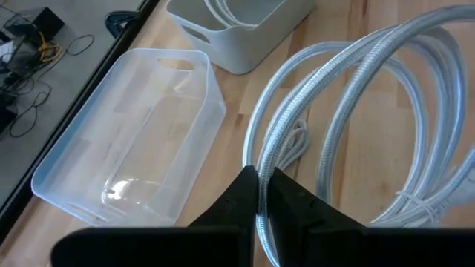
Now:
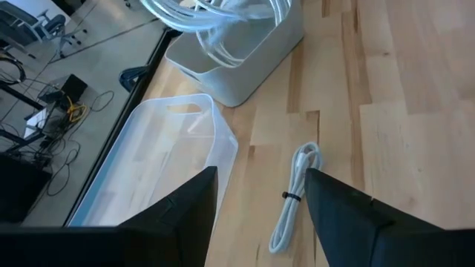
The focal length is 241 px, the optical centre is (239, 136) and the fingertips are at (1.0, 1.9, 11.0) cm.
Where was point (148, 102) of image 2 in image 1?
[137, 51]
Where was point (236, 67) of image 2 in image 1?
[251, 30]
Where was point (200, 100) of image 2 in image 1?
[194, 57]
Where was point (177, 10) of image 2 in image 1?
out of view
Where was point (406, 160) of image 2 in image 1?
[386, 150]
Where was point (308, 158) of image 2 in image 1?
[295, 134]
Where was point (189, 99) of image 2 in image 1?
[182, 54]
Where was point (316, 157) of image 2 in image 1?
[303, 134]
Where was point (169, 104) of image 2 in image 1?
[160, 57]
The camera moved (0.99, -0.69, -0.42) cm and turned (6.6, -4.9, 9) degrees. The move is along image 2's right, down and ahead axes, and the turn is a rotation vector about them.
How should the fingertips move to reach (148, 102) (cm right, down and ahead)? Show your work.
In image 1: (137, 51)
Lens distortion: small
With the camera's turn undone = (137, 51) rotated by (-6.6, 4.9, -9) degrees = (154, 97)
Parallax in x = 154 - 148 = 6 px, too small to triangulate
Depth by eye ~ 32.7 cm
Right of the camera = (x - centre x) * depth / focal length = (148 - 239) * 32.7 / 241 = -12.3 cm
Down from the camera = (y - centre y) * depth / focal length = (102 - 136) * 32.7 / 241 = -4.6 cm
From the fingertips = (right, down, depth) - fingertips = (-12.3, -4.6, 32.7) - (1.0, 1.9, 11.0) = (-13.3, -6.5, 21.7) cm
Between the fingers? no
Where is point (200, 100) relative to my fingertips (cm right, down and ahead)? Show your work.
In image 1: (194, 57)
Lens distortion: small
With the camera's turn undone = (194, 57) rotated by (-6.6, 4.9, -9) degrees = (207, 94)
Parallax in x = 207 - 200 = 7 px, too small to triangulate
Depth by eye ~ 28.8 cm
Right of the camera = (x - centre x) * depth / focal length = (200 - 239) * 28.8 / 241 = -4.7 cm
Down from the camera = (y - centre y) * depth / focal length = (100 - 136) * 28.8 / 241 = -4.3 cm
From the fingertips = (right, down, depth) - fingertips = (-4.7, -4.3, 28.8) - (1.0, 1.9, 11.0) = (-5.7, -6.2, 17.8) cm
Between the fingers? no
